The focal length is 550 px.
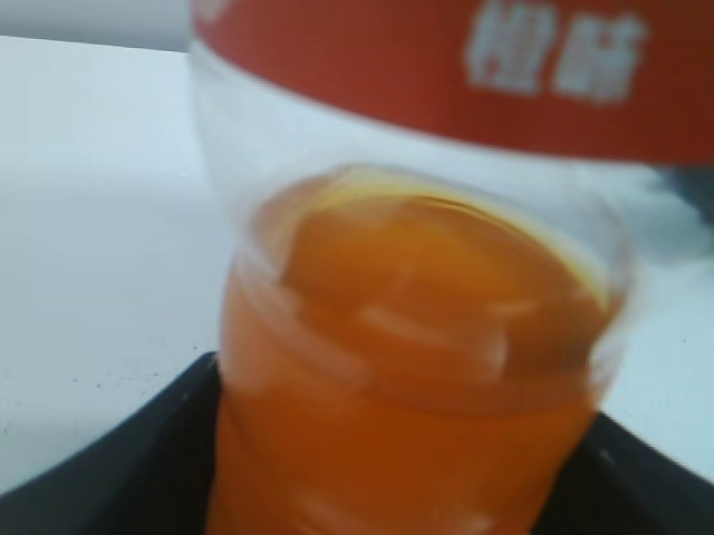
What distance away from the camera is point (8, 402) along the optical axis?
0.158 meters

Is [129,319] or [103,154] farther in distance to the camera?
[103,154]

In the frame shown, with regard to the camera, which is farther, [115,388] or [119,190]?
[119,190]

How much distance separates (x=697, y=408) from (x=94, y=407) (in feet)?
0.620

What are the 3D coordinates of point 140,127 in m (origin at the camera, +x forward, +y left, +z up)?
(0.284, 0.112, 0.063)

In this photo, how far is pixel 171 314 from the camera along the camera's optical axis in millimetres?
190

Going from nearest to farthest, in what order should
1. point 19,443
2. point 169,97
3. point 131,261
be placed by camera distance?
point 19,443 < point 131,261 < point 169,97

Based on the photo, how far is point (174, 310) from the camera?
0.192 metres

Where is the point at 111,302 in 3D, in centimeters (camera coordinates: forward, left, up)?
(19.2, 8.6, -1.9)

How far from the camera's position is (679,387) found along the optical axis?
0.619ft

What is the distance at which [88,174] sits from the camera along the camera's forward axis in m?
0.250

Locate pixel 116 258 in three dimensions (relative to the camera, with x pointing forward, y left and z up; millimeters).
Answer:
(210, 92, -3)

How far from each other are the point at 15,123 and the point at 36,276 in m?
0.127

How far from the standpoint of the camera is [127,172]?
25.4 cm

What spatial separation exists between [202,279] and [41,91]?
0.182 metres

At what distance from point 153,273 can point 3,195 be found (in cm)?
8.8

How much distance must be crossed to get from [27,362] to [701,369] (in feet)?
0.737

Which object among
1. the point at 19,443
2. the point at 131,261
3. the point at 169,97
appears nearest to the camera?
the point at 19,443

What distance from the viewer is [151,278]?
0.204m

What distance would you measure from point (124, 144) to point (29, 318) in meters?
0.116

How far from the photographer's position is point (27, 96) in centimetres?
30.3

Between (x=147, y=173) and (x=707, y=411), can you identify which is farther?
(x=147, y=173)

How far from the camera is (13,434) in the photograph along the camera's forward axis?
0.150 m
